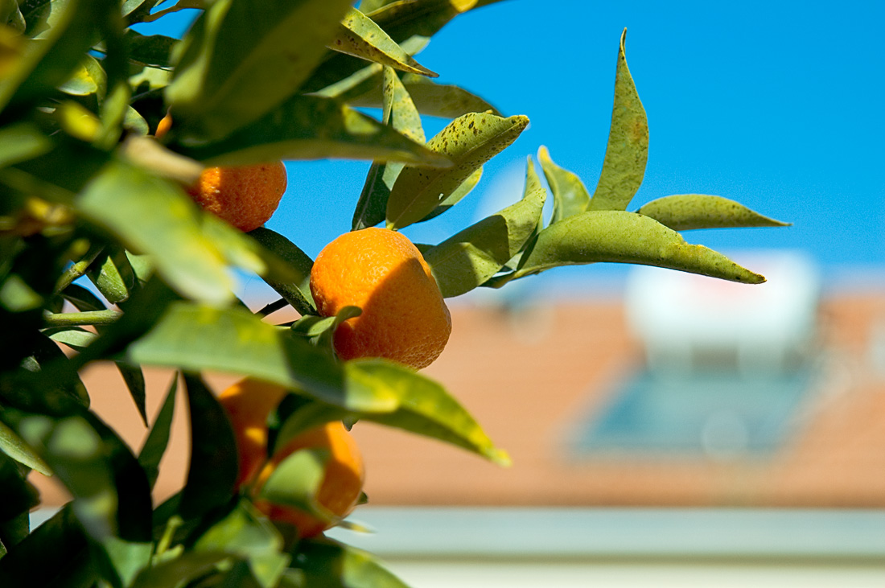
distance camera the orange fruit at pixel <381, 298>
48.8 centimetres
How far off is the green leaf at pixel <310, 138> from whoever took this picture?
37.8 centimetres
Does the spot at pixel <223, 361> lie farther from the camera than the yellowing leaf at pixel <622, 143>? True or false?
false
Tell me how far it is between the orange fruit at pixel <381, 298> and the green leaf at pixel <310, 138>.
12.0 centimetres
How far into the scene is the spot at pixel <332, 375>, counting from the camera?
36.0 centimetres
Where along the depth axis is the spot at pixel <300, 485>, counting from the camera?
38.5 centimetres
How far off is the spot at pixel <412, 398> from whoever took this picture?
37.1 centimetres
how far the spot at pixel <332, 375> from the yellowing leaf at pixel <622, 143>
20.8 centimetres
